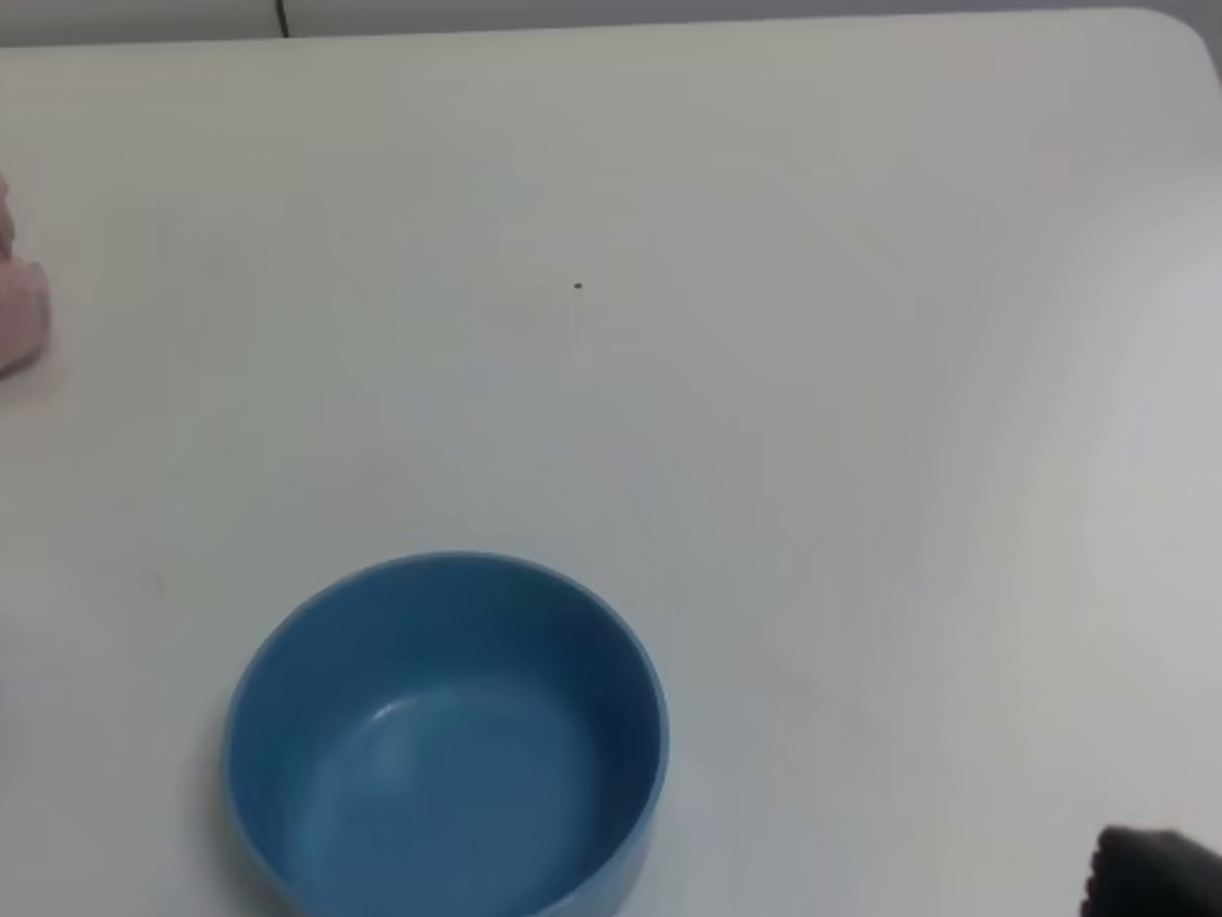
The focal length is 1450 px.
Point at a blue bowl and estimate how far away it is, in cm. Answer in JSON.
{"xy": [446, 760], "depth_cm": 41.0}
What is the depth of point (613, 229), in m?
0.553
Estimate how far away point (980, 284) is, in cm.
52.1
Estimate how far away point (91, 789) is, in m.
0.421
